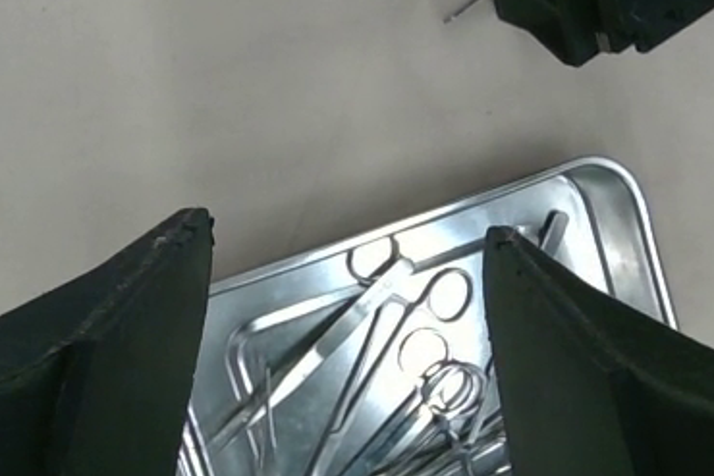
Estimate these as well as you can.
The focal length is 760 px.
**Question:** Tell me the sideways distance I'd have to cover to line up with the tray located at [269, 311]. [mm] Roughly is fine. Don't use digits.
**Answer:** Left thirty-eight millimetres

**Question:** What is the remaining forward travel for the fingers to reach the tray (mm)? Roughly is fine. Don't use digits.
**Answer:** Eighty-six millimetres

